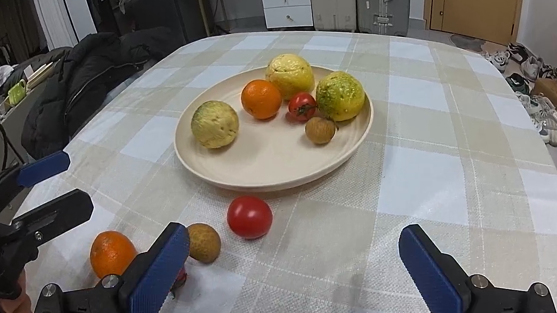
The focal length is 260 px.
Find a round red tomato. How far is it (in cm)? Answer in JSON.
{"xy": [250, 216], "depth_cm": 15.9}
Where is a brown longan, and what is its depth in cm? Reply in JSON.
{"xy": [205, 242], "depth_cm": 15.0}
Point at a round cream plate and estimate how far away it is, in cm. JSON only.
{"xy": [199, 160], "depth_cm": 22.9}
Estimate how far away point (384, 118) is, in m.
0.26
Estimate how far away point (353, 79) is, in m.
0.23
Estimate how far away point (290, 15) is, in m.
1.57
